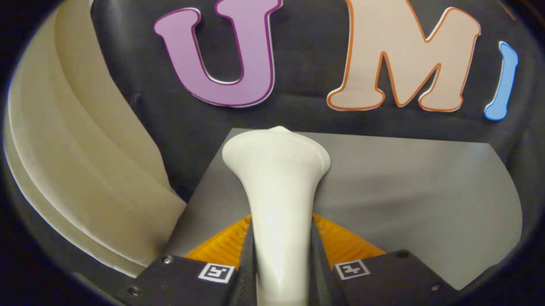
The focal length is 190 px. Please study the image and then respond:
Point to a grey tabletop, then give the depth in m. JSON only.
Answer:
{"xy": [408, 199], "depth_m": 0.165}

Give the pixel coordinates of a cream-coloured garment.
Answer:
(80,157)

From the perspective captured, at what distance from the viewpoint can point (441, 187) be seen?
0.165 meters

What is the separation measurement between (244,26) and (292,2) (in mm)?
92

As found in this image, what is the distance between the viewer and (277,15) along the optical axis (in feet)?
0.728

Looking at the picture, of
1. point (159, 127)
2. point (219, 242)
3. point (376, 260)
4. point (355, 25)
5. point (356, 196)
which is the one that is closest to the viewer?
point (376, 260)

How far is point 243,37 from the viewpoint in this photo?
0.854ft

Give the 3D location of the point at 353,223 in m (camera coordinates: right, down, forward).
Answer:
(0.076, 0.079, 0.158)

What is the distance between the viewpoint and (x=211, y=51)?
30.0cm

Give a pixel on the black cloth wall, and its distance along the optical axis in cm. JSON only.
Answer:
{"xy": [304, 71], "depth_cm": 29.3}

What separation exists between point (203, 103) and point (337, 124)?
30.5 centimetres

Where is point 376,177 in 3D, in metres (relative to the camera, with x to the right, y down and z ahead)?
(0.119, 0.034, 0.195)

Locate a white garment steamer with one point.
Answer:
(277, 199)

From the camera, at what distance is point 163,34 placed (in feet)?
0.853

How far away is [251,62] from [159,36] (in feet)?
0.735

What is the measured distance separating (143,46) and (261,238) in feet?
1.590

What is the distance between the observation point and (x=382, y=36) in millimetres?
205

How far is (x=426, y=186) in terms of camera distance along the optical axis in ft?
0.569

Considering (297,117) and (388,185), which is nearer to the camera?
(388,185)

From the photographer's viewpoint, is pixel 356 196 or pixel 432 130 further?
pixel 432 130

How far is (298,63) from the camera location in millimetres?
284
